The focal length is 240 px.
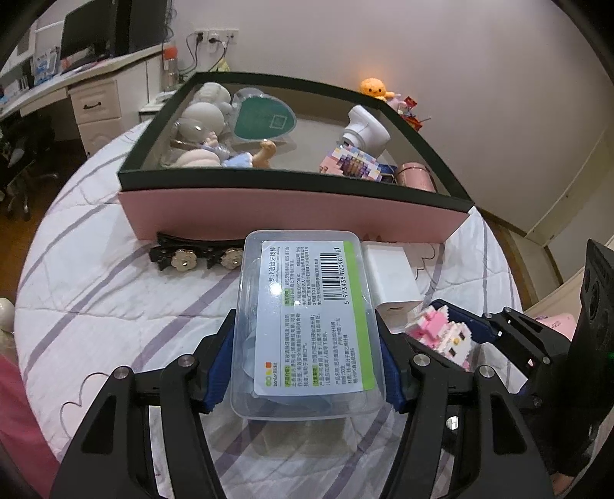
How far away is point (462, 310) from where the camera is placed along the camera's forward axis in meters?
0.138

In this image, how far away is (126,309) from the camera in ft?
0.361

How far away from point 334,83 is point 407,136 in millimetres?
1099

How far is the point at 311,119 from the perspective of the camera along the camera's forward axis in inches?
11.59

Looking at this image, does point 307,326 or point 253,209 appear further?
point 253,209

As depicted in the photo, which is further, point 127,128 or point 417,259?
point 127,128

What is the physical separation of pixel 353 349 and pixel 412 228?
0.138 metres

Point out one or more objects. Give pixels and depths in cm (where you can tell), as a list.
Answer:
- box wall [291,220]: 15.3 cm
- clear plastic case [307,326]
- black hair clip [195,255]: 13.7 cm
- white charger [391,280]: 14.7 cm
- pink tin [416,175]: 19.2 cm

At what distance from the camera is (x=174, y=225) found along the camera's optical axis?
0.137 m

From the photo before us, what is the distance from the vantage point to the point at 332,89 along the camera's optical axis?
0.902 feet

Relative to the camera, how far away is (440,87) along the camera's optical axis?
96.6 centimetres

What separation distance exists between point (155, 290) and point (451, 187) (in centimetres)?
26.6

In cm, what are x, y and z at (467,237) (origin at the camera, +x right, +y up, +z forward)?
(19.9, 1.8, 23.2)

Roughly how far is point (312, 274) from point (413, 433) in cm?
7.4

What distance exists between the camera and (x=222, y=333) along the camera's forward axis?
8.8 centimetres

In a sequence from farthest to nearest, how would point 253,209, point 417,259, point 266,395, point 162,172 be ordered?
1. point 417,259
2. point 253,209
3. point 162,172
4. point 266,395

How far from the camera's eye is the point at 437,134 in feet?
4.053

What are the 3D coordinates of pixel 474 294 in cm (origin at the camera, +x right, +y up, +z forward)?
(16.9, -4.1, 18.2)
